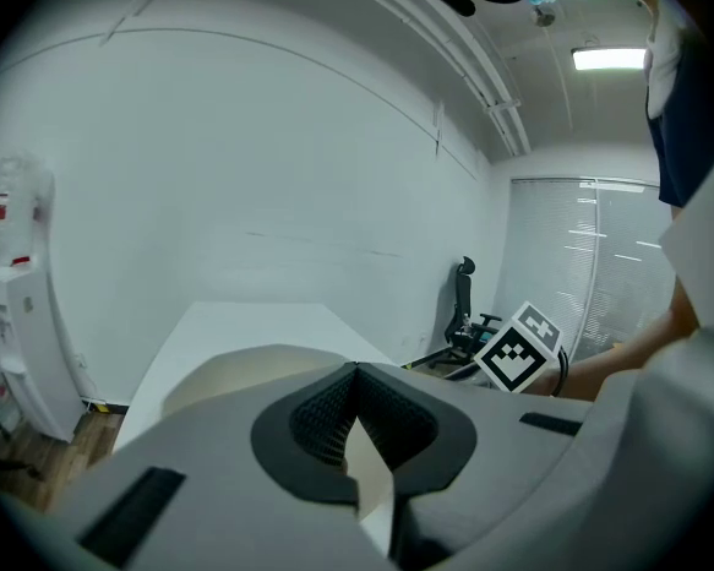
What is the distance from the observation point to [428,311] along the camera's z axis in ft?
6.006

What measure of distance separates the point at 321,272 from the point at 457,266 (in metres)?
1.697

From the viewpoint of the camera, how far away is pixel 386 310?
1.446 metres

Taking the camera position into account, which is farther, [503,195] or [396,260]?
[503,195]

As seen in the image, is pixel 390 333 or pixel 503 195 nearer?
pixel 390 333

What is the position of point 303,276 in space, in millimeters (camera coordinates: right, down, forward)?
(-297, -50, 995)

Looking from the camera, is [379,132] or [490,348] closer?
[490,348]

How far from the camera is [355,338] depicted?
25.64 inches

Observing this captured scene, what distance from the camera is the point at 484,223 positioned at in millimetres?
2337

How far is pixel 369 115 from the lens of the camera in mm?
1001

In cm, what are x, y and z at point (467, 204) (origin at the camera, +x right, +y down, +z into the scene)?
(135.2, -98.6, 194.7)

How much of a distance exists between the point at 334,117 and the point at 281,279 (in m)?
1.038

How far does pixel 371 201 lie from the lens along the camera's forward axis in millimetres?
1166

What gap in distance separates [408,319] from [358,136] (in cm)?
150.7

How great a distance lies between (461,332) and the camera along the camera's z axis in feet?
6.121

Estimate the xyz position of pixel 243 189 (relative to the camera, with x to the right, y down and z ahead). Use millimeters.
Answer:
(-539, -450, 726)

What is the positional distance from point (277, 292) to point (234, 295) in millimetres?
216

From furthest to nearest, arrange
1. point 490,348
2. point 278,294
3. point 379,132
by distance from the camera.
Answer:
point 379,132 > point 278,294 > point 490,348

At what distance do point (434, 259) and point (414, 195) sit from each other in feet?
2.115

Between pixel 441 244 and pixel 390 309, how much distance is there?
2.899ft

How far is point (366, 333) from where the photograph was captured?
54.07 inches

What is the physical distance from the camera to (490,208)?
95.39 inches

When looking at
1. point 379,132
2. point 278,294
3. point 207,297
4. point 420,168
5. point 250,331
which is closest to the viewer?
point 250,331
